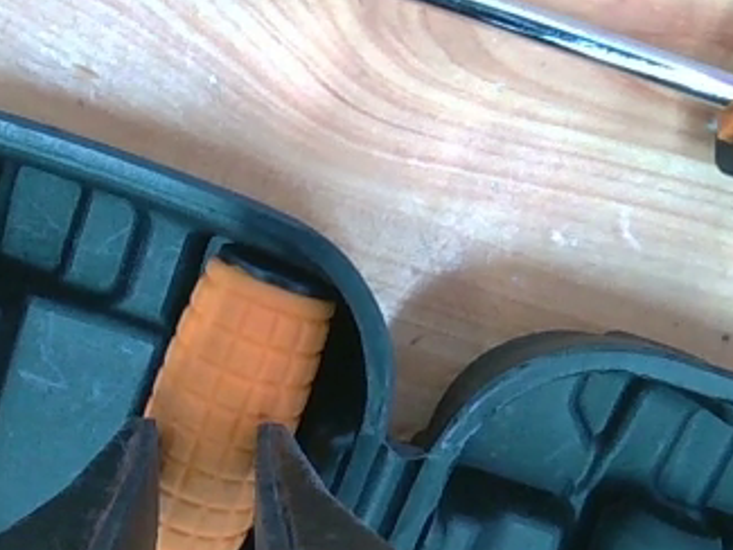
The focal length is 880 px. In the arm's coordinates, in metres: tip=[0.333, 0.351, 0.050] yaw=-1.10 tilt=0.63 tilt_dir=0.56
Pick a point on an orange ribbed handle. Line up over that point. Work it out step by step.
Orange ribbed handle: pixel (242, 404)
Where the gripper would land: (208, 445)
Error right in the picture ≈ 0.006 m
Error up in the picture ≈ 0.007 m
Picture right, in the arm's axes = (cos(yaw), sin(yaw)) = (cos(-1.10), sin(-1.10)) = (0.454, -0.891)
Picture up, in the arm's axes = (-sin(yaw), cos(yaw)) = (0.891, 0.454)
Move = error right × picture right + error up × picture up = 0.006 × (0.454, -0.891) + 0.007 × (0.891, 0.454) = (0.009, -0.002) m
Target = tip + move = (0.333, 0.351) + (0.009, -0.002) = (0.342, 0.349) m
Length of the move = √(0.009² + (-0.002)²) = 0.009 m
Lined up already (within 0.02 m)? 0.009 < 0.02, so yes
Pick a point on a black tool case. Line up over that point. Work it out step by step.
Black tool case: pixel (37, 370)
Where the gripper would land: (208, 445)
Error right in the picture ≈ -0.034 m
Error up in the picture ≈ 0.008 m
Picture right, in the arm's axes = (cos(yaw), sin(yaw)) = (cos(-1.10), sin(-1.10)) = (0.454, -0.891)
Picture up, in the arm's axes = (-sin(yaw), cos(yaw)) = (0.891, 0.454)
Move = error right × picture right + error up × picture up = -0.034 × (0.454, -0.891) + 0.008 × (0.891, 0.454) = (-0.008, 0.034) m
Target = tip + move = (0.333, 0.351) + (-0.008, 0.034) = (0.325, 0.385) m
Length of the move = √((-0.008)² + 0.034²) = 0.035 m
Lined up already (within 0.02 m)? 0.035 ≥ 0.02, so no
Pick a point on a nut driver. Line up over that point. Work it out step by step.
Nut driver: pixel (546, 19)
Where the gripper would land: (208, 445)
Error right in the picture ≈ 0.056 m
Error up in the picture ≈ 0.071 m
Picture right, in the arm's axes = (cos(yaw), sin(yaw)) = (cos(-1.10), sin(-1.10)) = (0.454, -0.891)
Picture up, in the arm's axes = (-sin(yaw), cos(yaw)) = (0.891, 0.454)
Move = error right × picture right + error up × picture up = 0.056 × (0.454, -0.891) + 0.071 × (0.891, 0.454) = (0.089, -0.018) m
Target = tip + move = (0.333, 0.351) + (0.089, -0.018) = (0.422, 0.333) m
Length of the move = √(0.089² + (-0.018)²) = 0.091 m
Lined up already (within 0.02 m)? 0.091 ≥ 0.02, so no
